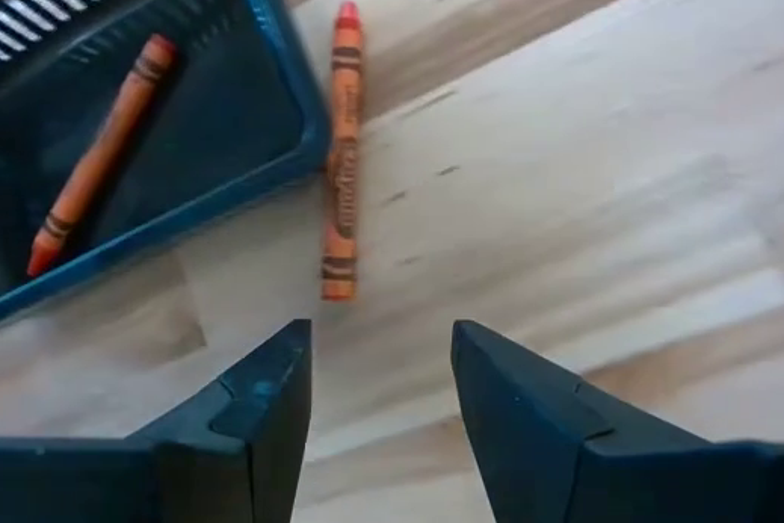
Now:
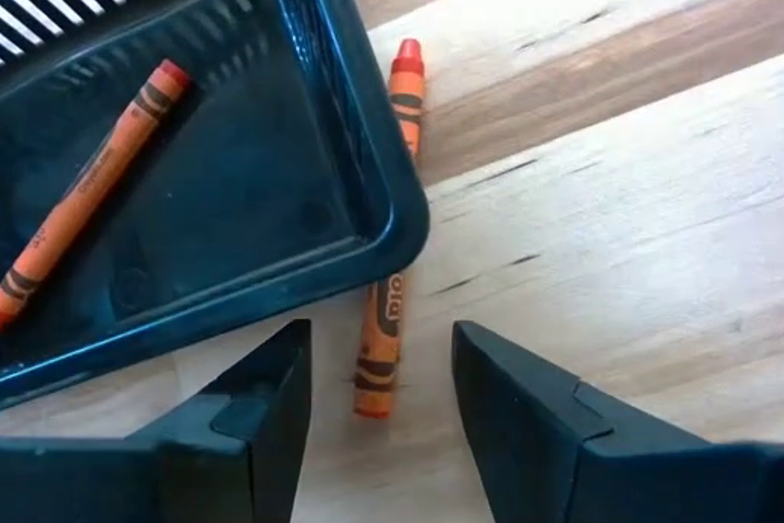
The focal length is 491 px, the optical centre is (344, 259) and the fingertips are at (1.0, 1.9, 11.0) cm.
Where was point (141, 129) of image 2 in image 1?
[141, 93]
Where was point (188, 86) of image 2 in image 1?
[175, 54]
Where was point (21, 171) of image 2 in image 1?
[49, 137]
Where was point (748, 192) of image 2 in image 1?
[621, 102]
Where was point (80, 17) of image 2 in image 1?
[83, 5]
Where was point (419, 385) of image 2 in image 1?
[374, 274]
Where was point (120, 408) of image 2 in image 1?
[146, 316]
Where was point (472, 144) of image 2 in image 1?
[405, 81]
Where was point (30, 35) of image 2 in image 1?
[44, 24]
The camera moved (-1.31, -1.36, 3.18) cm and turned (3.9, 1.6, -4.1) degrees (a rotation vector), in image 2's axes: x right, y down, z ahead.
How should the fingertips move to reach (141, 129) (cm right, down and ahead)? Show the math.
Same point in image 1: (141, 93)
Lens distortion: small
Corrected for the turn = (141, 93) rotated by (-3.9, -1.6, 4.1) degrees = (140, 113)
Parallax in y = 113 − 129 = -16 px
Pixels from centre = 113 − 259 = -146 px
Depth = (focal length × move down − pixels from centre × move ahead) ÷ parallax = (491 × (-1.36) − (-146) × 3.18) ÷ (-16) = (-667.76 − (-464.28)) ÷ (-16) = -203.48 ÷ (-16) = 12.7 cm
Right of the camera = (x − centre x) × depth ÷ focal length = (141 − 344) × 12.7 ÷ 491 = -5.3 cm
Down from the camera = (y − centre y) × depth ÷ focal length = (129 − 259) × 12.7 ÷ 491 = -3.4 cm
From the fingertips = (right, down, depth) − fingertips = (-5.3, -3.4, 12.7) − (1.0, 1.9, 11.0) = (-6.3, -5.3, 1.7) cm
Is that point where the fingertips would close? no
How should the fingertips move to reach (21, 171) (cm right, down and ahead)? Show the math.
Same point in image 1: (49, 137)
Lens distortion: small
Corrected for the turn = (49, 137) rotated by (-3.9, -1.6, 4.1) degrees = (43, 149)
Parallax in x = 43 − 21 = 22 px
Pixels from centre = 43 − 344 = -301 px
Depth = (focal length × move right − pixels from centre × move ahead) ÷ parallax = (491 × (-1.31) − (-301) × 3.18) ÷ 22 = (-643.21 − (-957.18)) ÷ 22 = 313.97 ÷ 22 = 14.3 cm
Right of the camera = (x − centre x) × depth ÷ focal length = (21 − 344) × 14.3 ÷ 491 = -9.4 cm
Down from the camera = (y − centre y) × depth ÷ focal length = (171 − 259) × 14.3 ÷ 491 = -2.6 cm
From the fingertips = (right, down, depth) − fingertips = (-9.4, -2.6, 14.3) − (1.0, 1.9, 11.0) = (-10.4, -4.5, 3.3) cm
Is that point where the fingertips would close? no
